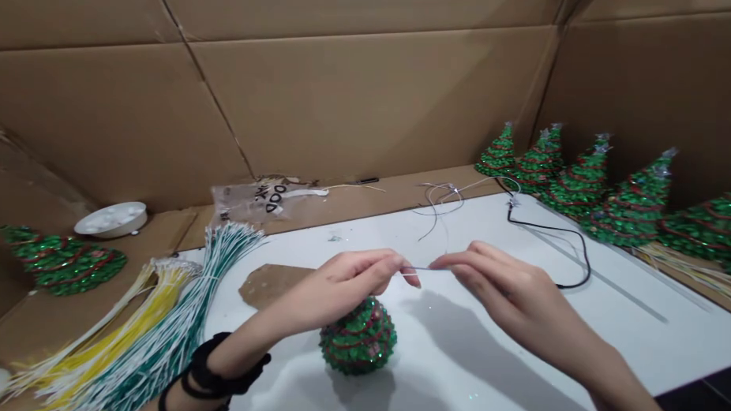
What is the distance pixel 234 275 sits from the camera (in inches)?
18.53

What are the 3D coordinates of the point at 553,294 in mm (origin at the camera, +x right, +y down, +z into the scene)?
(137, 84, 199)

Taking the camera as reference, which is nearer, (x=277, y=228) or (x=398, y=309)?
(x=398, y=309)

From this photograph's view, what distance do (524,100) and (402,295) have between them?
67.7 centimetres

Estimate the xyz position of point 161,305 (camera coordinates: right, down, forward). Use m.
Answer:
(-0.306, 0.195, 0.411)

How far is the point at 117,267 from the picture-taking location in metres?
0.48

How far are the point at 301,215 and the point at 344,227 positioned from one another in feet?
0.36

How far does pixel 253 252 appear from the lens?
0.51 metres

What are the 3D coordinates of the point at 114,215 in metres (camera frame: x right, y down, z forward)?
(-0.536, 0.026, 0.541)

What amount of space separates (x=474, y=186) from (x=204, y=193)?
0.68 m

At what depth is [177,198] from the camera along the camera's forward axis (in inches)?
23.65

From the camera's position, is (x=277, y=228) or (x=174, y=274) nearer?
(x=174, y=274)

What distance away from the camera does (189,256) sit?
0.51 m

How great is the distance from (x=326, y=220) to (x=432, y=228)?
227 mm

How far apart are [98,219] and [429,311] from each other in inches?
26.92

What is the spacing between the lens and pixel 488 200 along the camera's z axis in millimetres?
601

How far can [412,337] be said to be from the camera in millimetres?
375

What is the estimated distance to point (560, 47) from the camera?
475 millimetres

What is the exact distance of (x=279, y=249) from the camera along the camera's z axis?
51.2 centimetres

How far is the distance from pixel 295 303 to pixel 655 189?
54.7 cm
